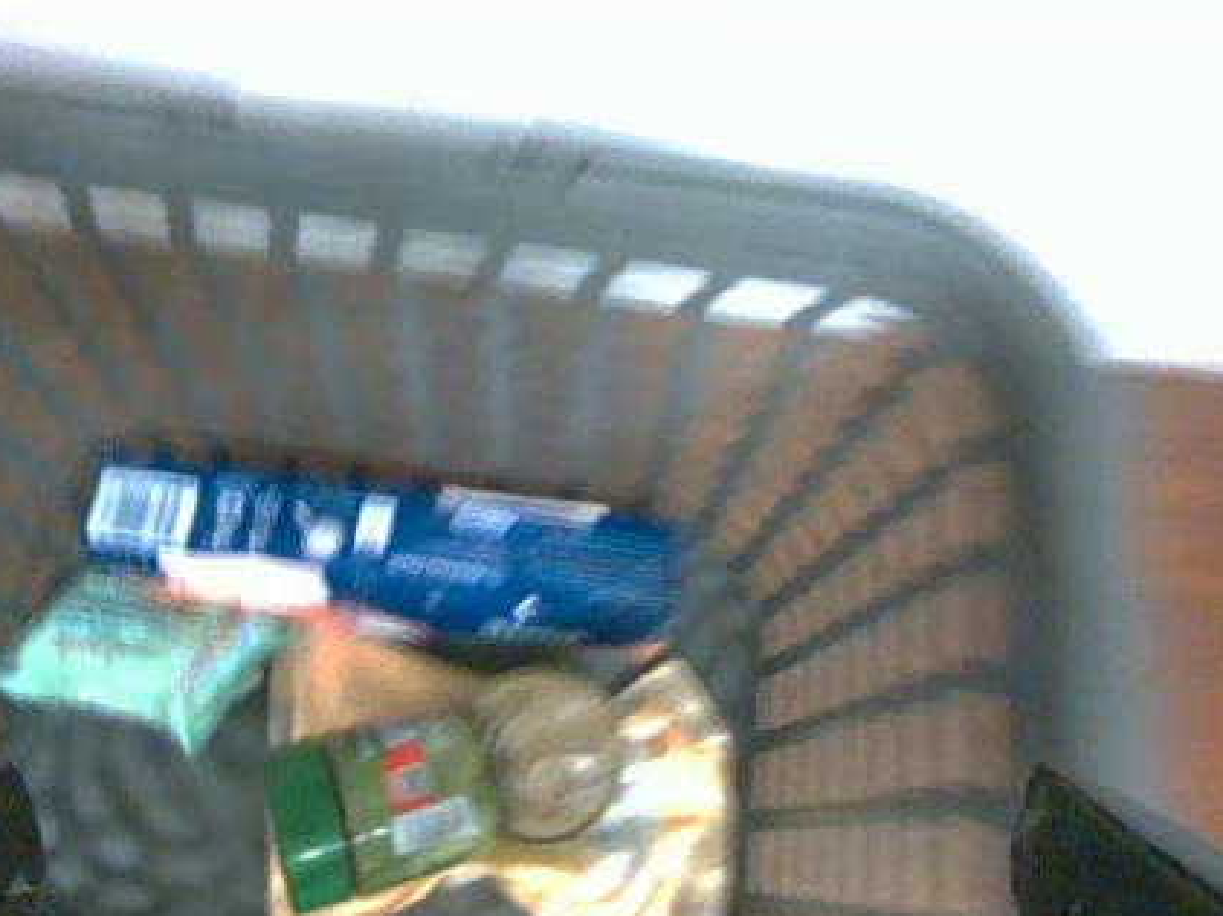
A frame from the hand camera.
Input: If the image were mirrored left-to-right, which side would the green-lidded jar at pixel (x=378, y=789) be on relative to the teal packet at pixel (x=140, y=656), right or left?
Output: left
Input: To correct an aim that landed on the teal packet at pixel (x=140, y=656) when the green-lidded jar was the target, which way in the image should it move, left or right?
Output: right
